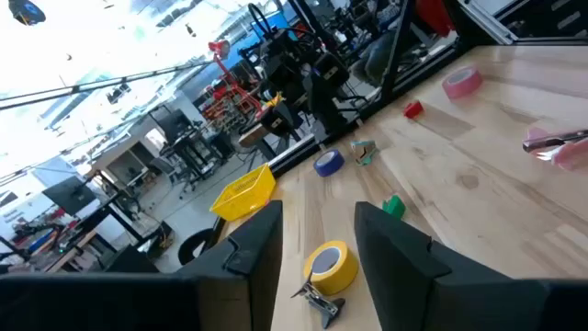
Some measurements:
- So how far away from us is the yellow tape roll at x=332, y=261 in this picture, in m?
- Roughly 0.350 meters
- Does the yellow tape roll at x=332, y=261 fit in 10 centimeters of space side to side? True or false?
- True
